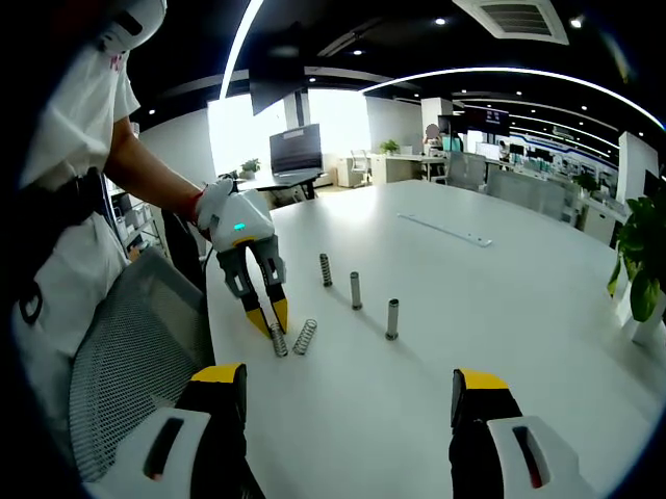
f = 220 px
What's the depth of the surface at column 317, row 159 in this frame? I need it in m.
0.954 m, roughly.
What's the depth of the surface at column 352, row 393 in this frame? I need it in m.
0.205 m, roughly.
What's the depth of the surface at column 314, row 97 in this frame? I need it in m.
3.673 m, roughly.
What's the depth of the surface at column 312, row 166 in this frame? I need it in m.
0.981 m, roughly.
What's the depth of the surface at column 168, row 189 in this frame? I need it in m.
0.240 m, roughly.
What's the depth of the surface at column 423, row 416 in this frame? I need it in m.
0.170 m, roughly.
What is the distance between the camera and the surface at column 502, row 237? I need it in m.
That's 0.488 m.
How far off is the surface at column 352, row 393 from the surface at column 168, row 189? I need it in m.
The distance is about 0.372 m.
